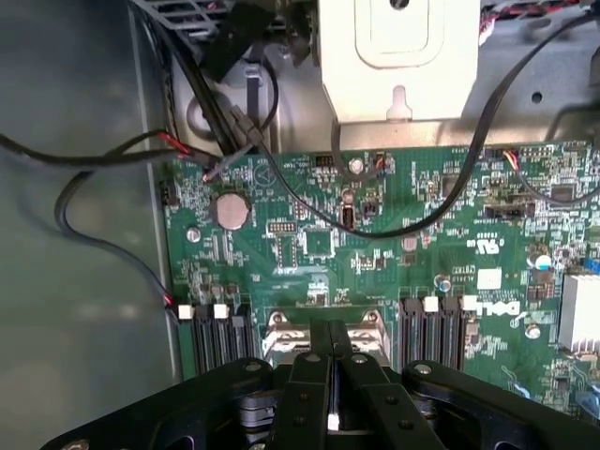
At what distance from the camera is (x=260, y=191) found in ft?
0.69

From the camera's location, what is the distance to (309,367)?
106 millimetres

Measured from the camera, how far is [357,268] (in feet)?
0.70

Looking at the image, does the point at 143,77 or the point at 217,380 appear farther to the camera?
the point at 143,77

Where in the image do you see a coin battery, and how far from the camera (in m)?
(232,209), 0.207 m

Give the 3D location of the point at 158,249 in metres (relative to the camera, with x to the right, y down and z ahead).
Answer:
(-0.081, 0.012, 0.212)

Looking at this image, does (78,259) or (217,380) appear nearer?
(217,380)

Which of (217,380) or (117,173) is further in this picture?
(117,173)

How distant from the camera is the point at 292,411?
8.1cm

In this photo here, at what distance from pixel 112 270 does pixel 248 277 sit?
0.254 feet

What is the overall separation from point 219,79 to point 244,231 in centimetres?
8.7

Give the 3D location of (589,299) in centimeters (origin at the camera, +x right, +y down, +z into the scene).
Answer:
(15.6, 3.8, 19.7)

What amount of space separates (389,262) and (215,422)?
0.14 meters

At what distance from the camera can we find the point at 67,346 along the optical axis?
135 millimetres

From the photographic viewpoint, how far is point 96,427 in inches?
2.98

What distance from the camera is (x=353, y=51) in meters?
0.11

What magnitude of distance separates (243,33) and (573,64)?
0.18 metres

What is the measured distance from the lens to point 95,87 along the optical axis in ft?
0.52
